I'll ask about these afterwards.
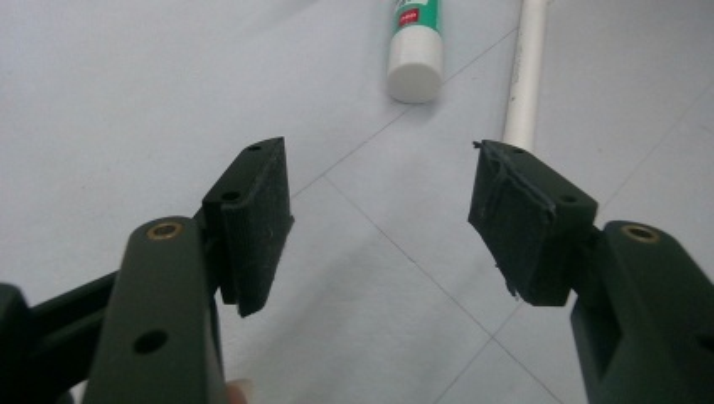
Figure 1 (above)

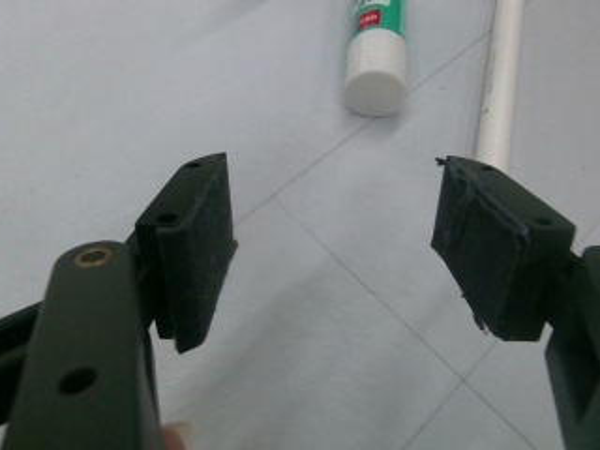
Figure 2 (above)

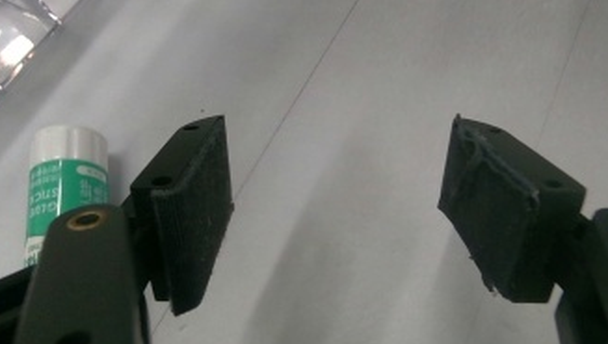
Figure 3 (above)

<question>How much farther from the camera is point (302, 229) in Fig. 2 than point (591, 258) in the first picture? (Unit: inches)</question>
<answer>3.3 inches</answer>
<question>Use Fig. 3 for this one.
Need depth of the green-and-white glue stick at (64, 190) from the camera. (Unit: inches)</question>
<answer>5.2 inches</answer>
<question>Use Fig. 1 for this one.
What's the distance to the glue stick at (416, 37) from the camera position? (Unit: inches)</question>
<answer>6.5 inches</answer>
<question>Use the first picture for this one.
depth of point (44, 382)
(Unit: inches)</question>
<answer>2.3 inches</answer>
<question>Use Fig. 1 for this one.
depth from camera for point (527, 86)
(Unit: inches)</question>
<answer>6.6 inches</answer>
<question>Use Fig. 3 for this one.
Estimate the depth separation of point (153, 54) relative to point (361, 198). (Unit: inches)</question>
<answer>1.5 inches</answer>
